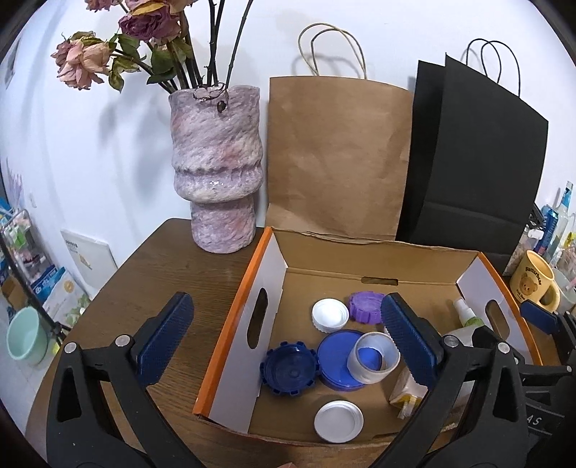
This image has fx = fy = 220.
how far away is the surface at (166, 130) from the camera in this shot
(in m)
~0.346 m.
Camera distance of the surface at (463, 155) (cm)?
~20.1 cm.
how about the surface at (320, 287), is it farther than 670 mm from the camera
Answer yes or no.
No.
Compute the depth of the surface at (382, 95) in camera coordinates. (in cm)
~22.9 cm.
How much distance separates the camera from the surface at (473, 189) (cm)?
~21.6 cm.
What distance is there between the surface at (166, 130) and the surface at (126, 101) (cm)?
~14.1 cm.
